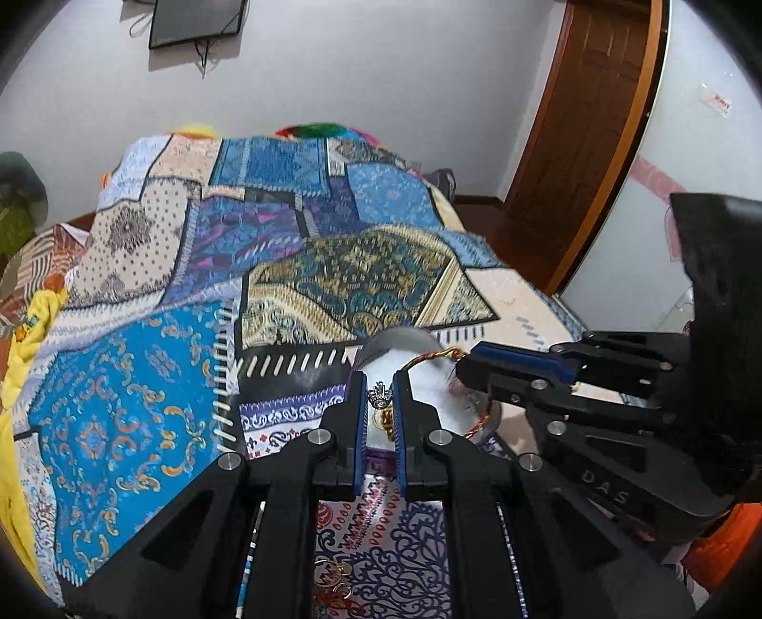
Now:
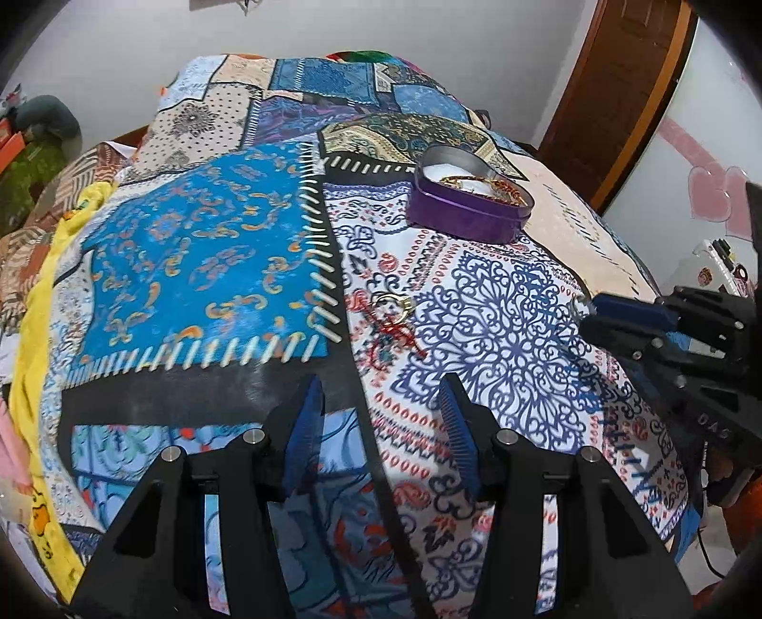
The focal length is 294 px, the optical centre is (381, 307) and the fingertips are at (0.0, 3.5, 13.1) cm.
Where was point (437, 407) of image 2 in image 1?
out of view
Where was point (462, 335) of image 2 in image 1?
[400, 597]
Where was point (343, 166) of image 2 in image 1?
[262, 371]
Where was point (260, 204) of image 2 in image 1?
[177, 429]
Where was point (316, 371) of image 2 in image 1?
out of view
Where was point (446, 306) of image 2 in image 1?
[384, 567]
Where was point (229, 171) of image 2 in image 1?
[144, 361]
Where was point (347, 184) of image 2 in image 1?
[268, 398]
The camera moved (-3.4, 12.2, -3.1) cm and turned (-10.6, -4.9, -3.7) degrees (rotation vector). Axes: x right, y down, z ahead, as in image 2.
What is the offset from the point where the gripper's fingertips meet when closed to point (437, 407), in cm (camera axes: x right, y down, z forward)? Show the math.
In image 1: out of view, so can't triangulate
Estimated depth ≈ 13.5 cm
Right of the camera ≈ 2.7 cm
Down from the camera ≈ 4.9 cm
From the fingertips = (right, down, depth) − fingertips = (2.7, 4.9, 13.5) − (0.0, 3.5, 13.1) = (2.7, 1.4, 0.4) cm
Between the fingers? maybe
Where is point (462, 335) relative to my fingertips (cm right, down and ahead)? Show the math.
In image 1: (400, 597)
Lens distortion: too large to triangulate
Estimated depth ≈ 15.8 cm
Right of the camera ≈ 4.5 cm
Down from the camera ≈ 1.6 cm
From the fingertips = (right, down, depth) − fingertips = (4.5, 1.6, 15.8) − (0.0, 3.5, 13.1) = (4.5, -1.9, 2.7) cm
Between the fingers? no
